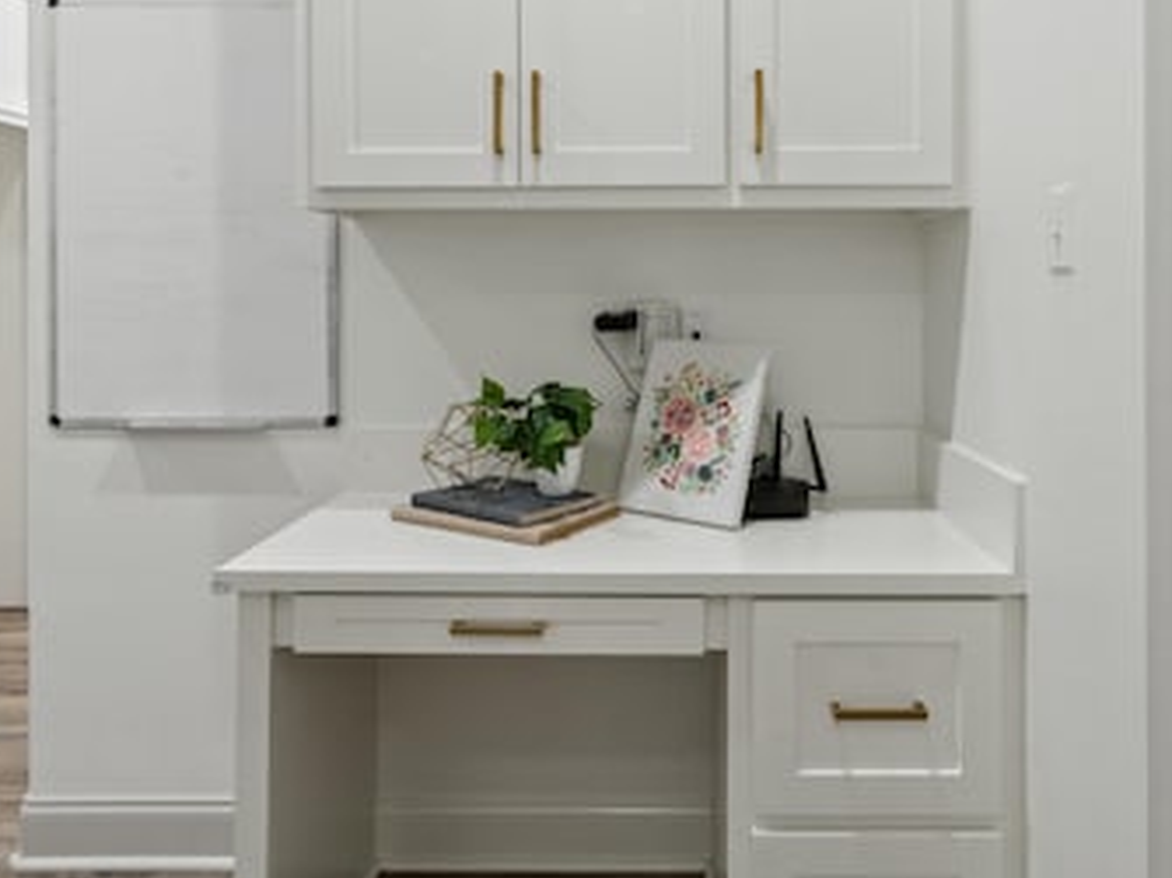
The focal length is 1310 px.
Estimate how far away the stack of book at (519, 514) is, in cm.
221.9
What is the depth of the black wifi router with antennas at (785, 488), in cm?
233.0
